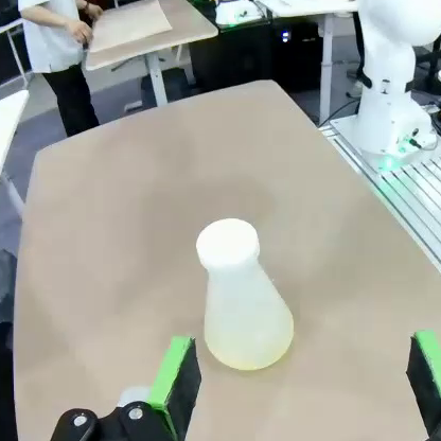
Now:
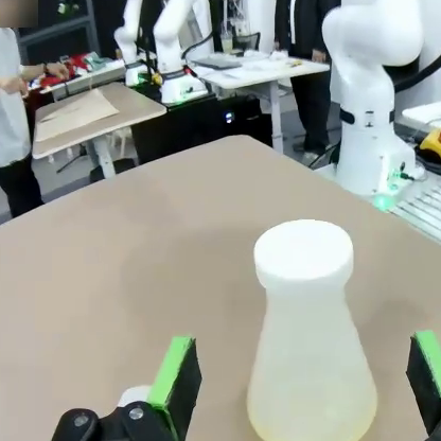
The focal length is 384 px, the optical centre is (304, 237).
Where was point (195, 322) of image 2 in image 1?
[189, 255]
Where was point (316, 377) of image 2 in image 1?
[235, 321]
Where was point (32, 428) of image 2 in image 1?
[59, 321]
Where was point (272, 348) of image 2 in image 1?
[211, 297]
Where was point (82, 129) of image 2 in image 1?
[135, 44]
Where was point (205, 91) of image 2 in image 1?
[258, 16]
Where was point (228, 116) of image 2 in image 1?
[285, 35]
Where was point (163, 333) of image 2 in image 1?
[164, 260]
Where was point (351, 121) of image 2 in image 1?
[369, 85]
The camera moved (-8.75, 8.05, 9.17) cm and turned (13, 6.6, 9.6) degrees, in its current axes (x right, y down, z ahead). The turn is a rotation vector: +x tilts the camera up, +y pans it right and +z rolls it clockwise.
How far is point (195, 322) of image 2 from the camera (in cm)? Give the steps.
Match in image 1: (189, 255)
Lens distortion: too large to triangulate
Depth ~ 38.4 cm
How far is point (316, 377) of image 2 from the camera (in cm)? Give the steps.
Match in image 1: (235, 321)
Lens distortion: too large to triangulate
Depth ~ 21.6 cm
